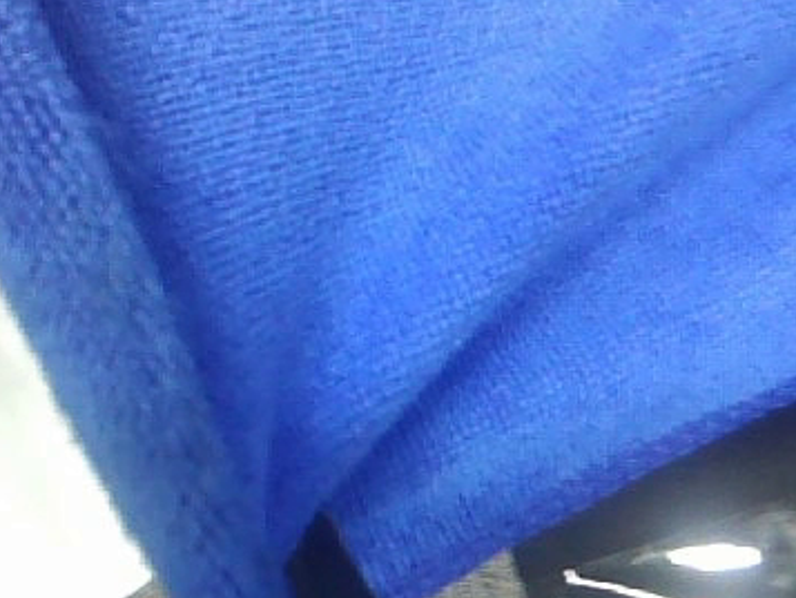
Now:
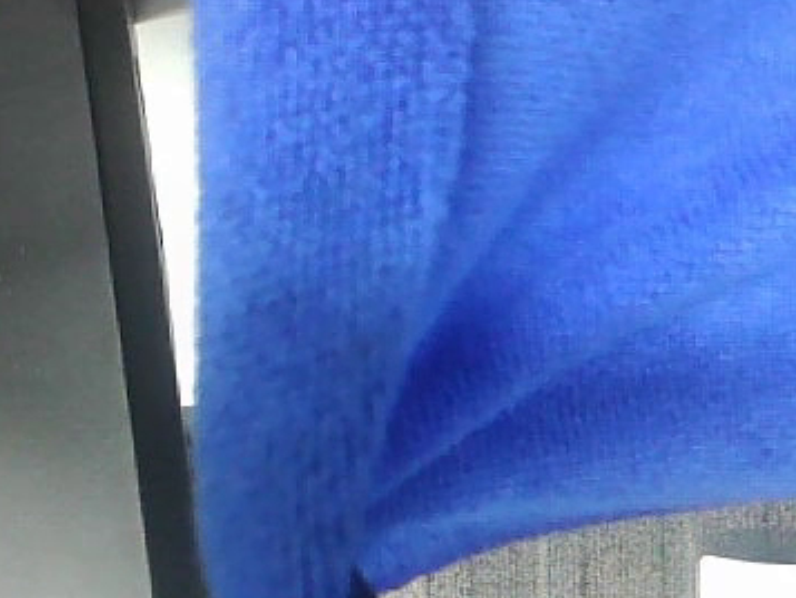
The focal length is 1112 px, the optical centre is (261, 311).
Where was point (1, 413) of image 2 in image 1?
out of view
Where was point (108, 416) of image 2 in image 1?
out of view
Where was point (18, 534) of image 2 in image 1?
out of view
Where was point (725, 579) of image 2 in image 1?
out of view
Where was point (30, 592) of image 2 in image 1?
out of view
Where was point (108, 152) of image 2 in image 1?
out of view
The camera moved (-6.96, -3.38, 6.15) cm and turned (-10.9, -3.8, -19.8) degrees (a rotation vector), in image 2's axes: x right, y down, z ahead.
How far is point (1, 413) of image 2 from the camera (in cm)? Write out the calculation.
Same point in image 1: out of view, so can't triangulate
Depth ≈ 27.8 cm
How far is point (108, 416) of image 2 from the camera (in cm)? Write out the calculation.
Same point in image 1: out of view, so can't triangulate
Depth ≈ 26.9 cm
